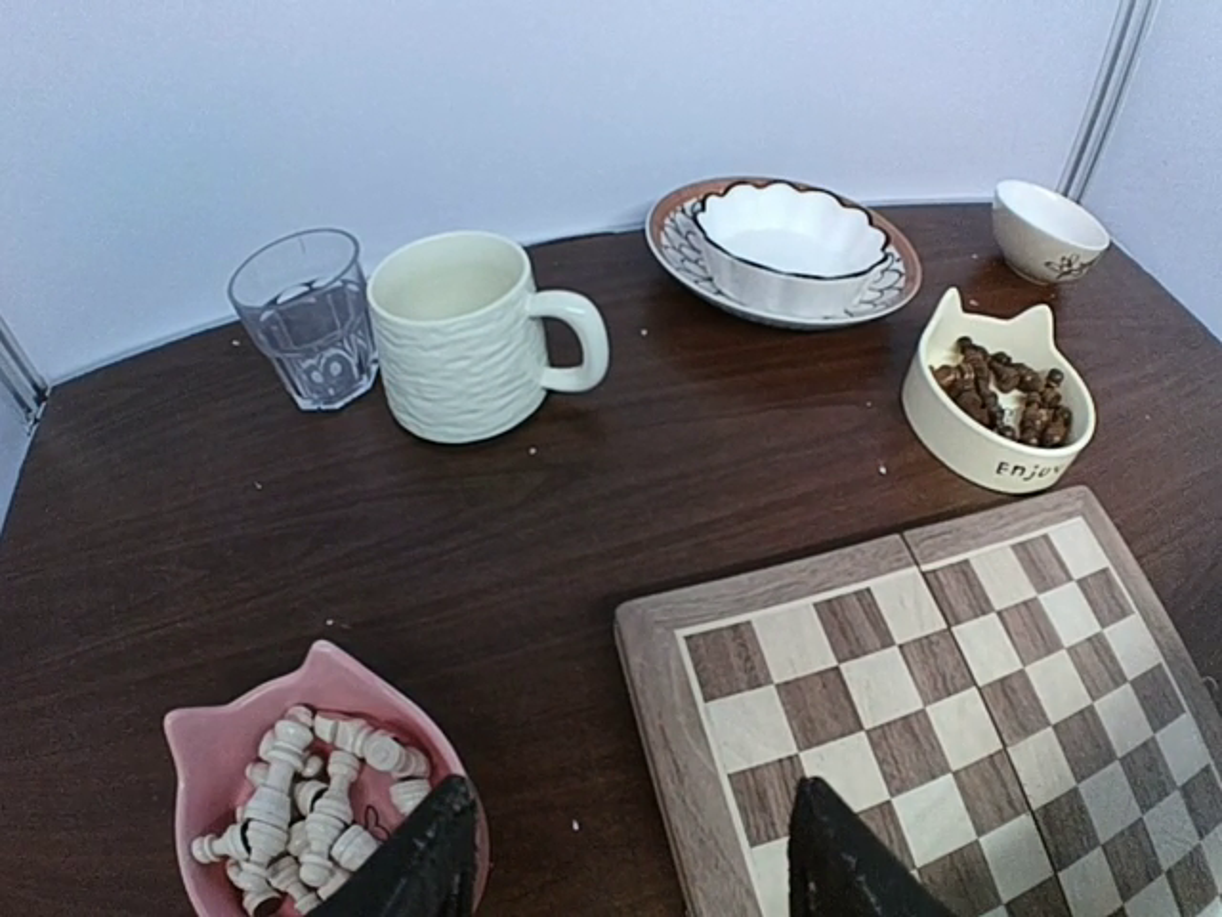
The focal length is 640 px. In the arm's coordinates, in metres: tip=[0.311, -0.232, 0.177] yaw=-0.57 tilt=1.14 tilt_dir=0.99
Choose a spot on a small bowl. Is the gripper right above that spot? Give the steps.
Small bowl: at (1007, 467)
Going straight down, the gripper lands at: (621, 886)
Error right in the image ≈ 0.218 m
Error up in the image ≈ 0.199 m
Image right, in the arm's axes = (cos(yaw), sin(yaw)) = (cos(-0.57), sin(-0.57)) = (0.842, -0.540)
Image up, in the arm's axes = (-sin(yaw), cos(yaw)) = (0.540, 0.842)
Move = error right * image right + error up * image up = 0.218 * (0.842, -0.540) + 0.199 * (0.540, 0.842) = (0.291, 0.050) m
New position = tip + move = (0.311, -0.232) + (0.291, 0.050) = (0.602, -0.182) m
Length of the move = sqrt(0.291^2 + 0.050^2) = 0.295 m
Lined up (within 0.02 m)? 0.295 >= 0.02, so no
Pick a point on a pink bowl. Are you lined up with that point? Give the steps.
Pink bowl: at (214, 740)
Going straight down, the gripper lands at: (621, 886)
Error right in the image ≈ -0.165 m
Error up in the image ≈ 0.033 m
Image right, in the arm's axes = (cos(yaw), sin(yaw)) = (cos(-0.57), sin(-0.57)) = (0.842, -0.540)
Image up, in the arm's axes = (-sin(yaw), cos(yaw)) = (0.540, 0.842)
Move = error right * image right + error up * image up = -0.165 * (0.842, -0.540) + 0.033 * (0.540, 0.842) = (-0.121, 0.117) m
New position = tip + move = (0.311, -0.232) + (-0.121, 0.117) = (0.190, -0.115) m
Length of the move = sqrt((-0.121)^2 + 0.117^2) = 0.168 m
Lined up (within 0.02 m)? 0.168 >= 0.02, so no
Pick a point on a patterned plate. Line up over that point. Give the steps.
Patterned plate: at (673, 230)
Going straight down, the gripper lands at: (621, 886)
Error right in the image ≈ 0.030 m
Error up in the image ≈ 0.410 m
Image right, in the arm's axes = (cos(yaw), sin(yaw)) = (cos(-0.57), sin(-0.57)) = (0.842, -0.540)
Image up, in the arm's axes = (-sin(yaw), cos(yaw)) = (0.540, 0.842)
Move = error right * image right + error up * image up = 0.030 * (0.842, -0.540) + 0.410 * (0.540, 0.842) = (0.247, 0.329) m
New position = tip + move = (0.311, -0.232) + (0.247, 0.329) = (0.558, 0.097) m
Length of the move = sqrt(0.247^2 + 0.329^2) = 0.411 m
Lined up before moving (within 0.02 m)? 0.411 >= 0.02, so no
